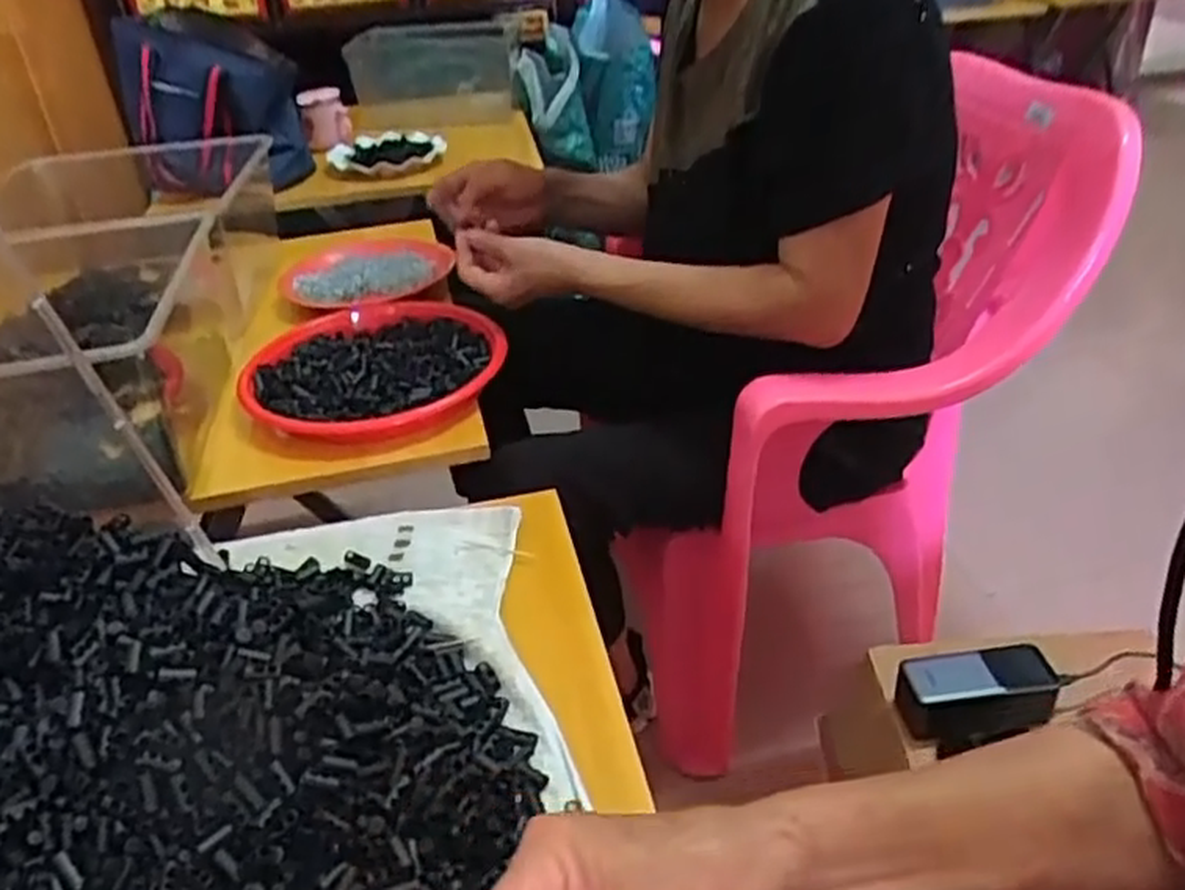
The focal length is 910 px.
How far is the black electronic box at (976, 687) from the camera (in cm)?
83.0
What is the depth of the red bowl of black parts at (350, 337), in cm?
86.5
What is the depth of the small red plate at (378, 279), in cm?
107.7
